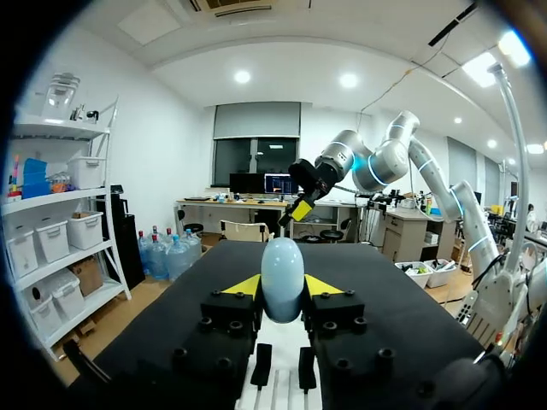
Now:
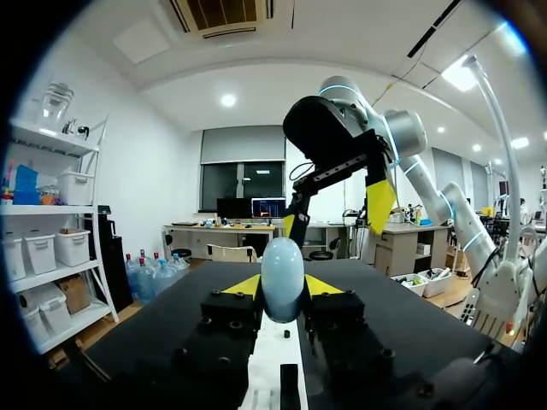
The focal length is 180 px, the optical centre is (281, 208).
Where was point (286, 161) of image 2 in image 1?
[301, 138]
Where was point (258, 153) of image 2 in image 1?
[272, 128]
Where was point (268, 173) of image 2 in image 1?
[282, 148]
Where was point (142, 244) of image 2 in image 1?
[154, 220]
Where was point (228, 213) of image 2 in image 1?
[241, 188]
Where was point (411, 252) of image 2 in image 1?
[419, 240]
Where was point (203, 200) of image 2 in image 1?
[216, 174]
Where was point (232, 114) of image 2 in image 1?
[246, 90]
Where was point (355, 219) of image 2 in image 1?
[366, 200]
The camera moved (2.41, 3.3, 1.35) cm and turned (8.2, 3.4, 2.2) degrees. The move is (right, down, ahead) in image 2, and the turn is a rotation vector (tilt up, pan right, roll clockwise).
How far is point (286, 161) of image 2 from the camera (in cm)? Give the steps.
Same point in image 1: (301, 138)
Lens distortion: small
Corrected for the turn = (301, 138) rotated by (-8.2, -3.4, -2.2) degrees = (288, 166)
Shift in y = 166 - 161 = 5 px, too small to triangulate
Depth ≈ 301.4 cm
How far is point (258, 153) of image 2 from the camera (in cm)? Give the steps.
Same point in image 1: (272, 128)
Lens distortion: too large to triangulate
Depth ≈ 304.3 cm
